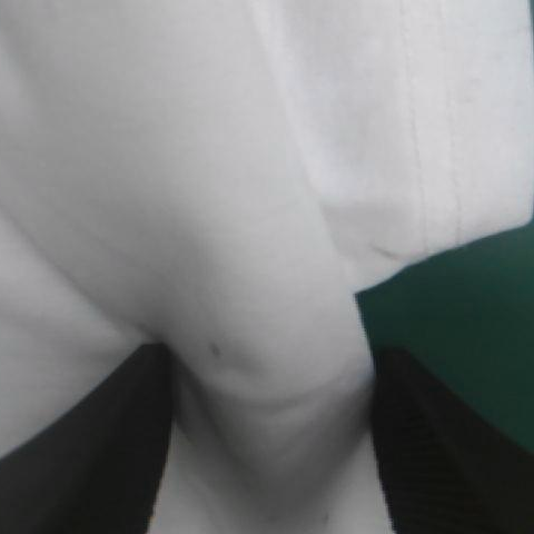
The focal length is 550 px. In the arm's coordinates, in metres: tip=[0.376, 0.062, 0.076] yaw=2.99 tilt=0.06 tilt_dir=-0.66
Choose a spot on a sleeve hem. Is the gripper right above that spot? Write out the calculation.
Sleeve hem: at (467, 167)
Spot straight below the gripper: (272, 385)
Offset right in the picture ≈ 0.035 m
Offset up in the picture ≈ 0.051 m
Picture right, in the arm's axes = (cos(yaw), sin(yaw)) = (cos(2.99), sin(2.99)) = (-0.989, 0.151)
Picture up, in the arm's axes = (-sin(yaw), cos(yaw)) = (-0.151, -0.989)
Move = offset right · picture right + offset up · picture up = 0.035 · (-0.989, 0.151) + 0.051 · (-0.151, -0.989) = (-0.042, -0.045) m
Goal = tip + move = (0.376, 0.062) + (-0.042, -0.045) = (0.334, 0.017) m
Distance to move = √((-0.042)² + (-0.045)²) = 0.062 m
Lined up (within 0.02 m)? 0.062 ≥ 0.02, so no
